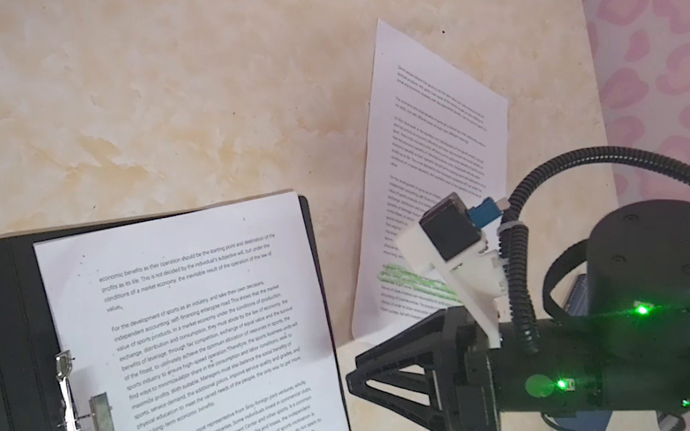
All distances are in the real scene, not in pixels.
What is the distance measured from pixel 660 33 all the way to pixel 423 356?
2.223ft

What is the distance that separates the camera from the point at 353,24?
49.4 cm

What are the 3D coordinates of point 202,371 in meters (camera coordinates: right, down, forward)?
(-0.105, 0.107, 0.327)

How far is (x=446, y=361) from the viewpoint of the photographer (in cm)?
32.2

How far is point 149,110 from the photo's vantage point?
0.340 metres

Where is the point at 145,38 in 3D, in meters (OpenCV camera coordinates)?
(-0.147, -0.119, 0.349)

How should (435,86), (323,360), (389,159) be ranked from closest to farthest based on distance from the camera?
(323,360), (389,159), (435,86)

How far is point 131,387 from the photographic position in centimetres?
29.1

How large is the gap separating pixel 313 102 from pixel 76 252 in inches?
9.50

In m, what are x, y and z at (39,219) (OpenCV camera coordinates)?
(-0.194, 0.001, 0.277)

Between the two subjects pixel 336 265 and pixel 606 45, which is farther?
pixel 606 45

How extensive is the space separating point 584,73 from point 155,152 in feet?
2.155

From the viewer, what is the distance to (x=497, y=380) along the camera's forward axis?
1.037 ft

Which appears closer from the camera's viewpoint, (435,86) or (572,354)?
(572,354)

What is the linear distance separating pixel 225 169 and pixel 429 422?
0.229 meters

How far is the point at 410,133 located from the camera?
0.523m

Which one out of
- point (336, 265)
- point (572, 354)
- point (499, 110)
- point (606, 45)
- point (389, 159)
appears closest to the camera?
point (572, 354)

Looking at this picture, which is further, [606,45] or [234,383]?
[606,45]

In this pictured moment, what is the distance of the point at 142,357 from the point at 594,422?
0.573 metres

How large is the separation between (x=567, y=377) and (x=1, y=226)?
35.4cm

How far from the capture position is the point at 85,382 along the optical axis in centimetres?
27.3

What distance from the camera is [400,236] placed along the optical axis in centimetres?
33.2

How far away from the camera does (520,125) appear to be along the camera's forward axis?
0.658m
